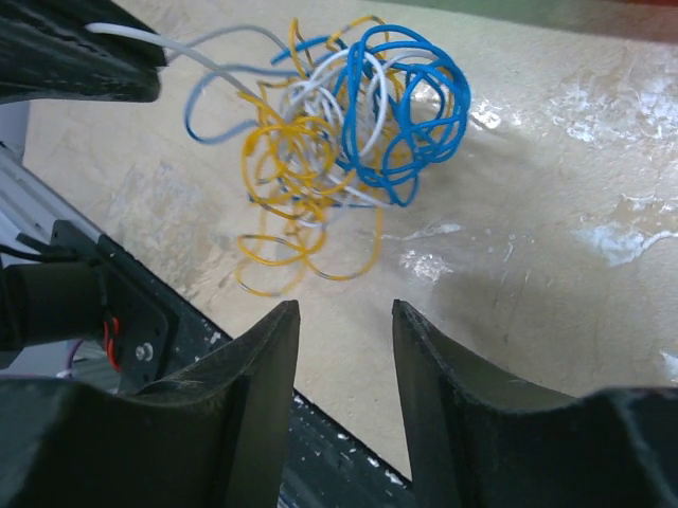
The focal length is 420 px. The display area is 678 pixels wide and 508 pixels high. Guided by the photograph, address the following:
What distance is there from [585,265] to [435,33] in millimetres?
121

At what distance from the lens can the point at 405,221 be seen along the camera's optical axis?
202 mm

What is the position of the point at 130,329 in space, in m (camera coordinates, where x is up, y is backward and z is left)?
(-0.054, -0.323, 0.169)

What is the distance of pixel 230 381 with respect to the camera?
0.249ft

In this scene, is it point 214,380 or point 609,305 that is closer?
point 214,380

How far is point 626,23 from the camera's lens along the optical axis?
14.9 cm

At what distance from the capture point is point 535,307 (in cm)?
17.0

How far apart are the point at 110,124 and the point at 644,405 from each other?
0.410 metres

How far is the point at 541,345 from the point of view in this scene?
169 millimetres

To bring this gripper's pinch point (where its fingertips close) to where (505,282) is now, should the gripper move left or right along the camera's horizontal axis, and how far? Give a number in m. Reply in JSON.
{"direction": "right", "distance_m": 0.068}

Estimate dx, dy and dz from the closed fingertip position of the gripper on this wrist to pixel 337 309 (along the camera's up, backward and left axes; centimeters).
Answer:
(-0.9, -7.6, 0.4)

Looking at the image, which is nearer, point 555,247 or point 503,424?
point 503,424

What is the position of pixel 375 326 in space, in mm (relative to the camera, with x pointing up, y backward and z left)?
(-34, -213, -14)

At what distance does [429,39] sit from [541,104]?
2.43 inches

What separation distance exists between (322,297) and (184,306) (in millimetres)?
123

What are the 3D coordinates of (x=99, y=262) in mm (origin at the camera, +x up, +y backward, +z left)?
(-2, -340, 204)

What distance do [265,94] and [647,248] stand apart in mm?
208

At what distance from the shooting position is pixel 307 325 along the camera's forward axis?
0.237 metres

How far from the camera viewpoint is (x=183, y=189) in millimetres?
297

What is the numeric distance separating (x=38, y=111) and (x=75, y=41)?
17.67 inches

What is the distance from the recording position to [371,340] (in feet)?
0.704

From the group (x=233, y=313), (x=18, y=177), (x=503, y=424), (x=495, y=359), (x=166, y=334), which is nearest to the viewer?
(x=503, y=424)

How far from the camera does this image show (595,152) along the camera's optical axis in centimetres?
15.6

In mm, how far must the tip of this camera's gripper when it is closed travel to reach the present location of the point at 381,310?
64

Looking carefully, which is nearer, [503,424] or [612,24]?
[503,424]

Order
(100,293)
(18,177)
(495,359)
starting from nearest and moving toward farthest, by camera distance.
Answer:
1. (495,359)
2. (100,293)
3. (18,177)

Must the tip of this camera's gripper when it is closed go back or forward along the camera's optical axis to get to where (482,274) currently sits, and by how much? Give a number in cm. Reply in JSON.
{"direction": "forward", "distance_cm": 3.2}
